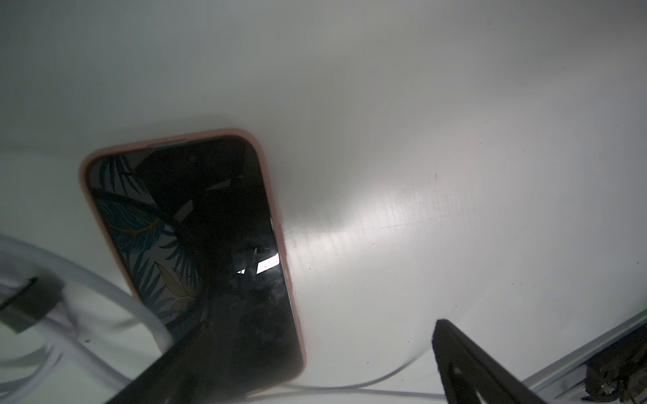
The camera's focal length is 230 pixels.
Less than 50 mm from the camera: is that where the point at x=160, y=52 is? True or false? false
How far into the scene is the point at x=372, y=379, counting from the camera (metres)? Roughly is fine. The depth is 0.18 m.
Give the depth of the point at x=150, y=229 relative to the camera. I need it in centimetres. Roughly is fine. It's 10 cm away.
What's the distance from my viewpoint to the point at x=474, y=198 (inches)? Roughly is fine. Close to 6 in.
